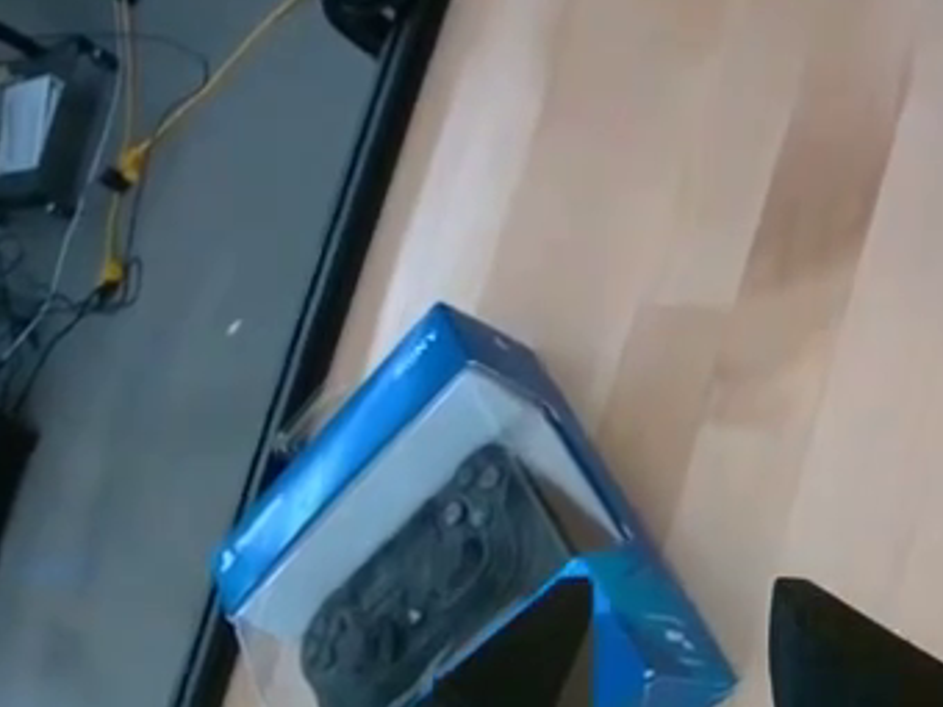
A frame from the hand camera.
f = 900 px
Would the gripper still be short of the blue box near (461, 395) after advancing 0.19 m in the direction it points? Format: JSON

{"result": true}

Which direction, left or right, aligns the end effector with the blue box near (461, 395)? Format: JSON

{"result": "left"}

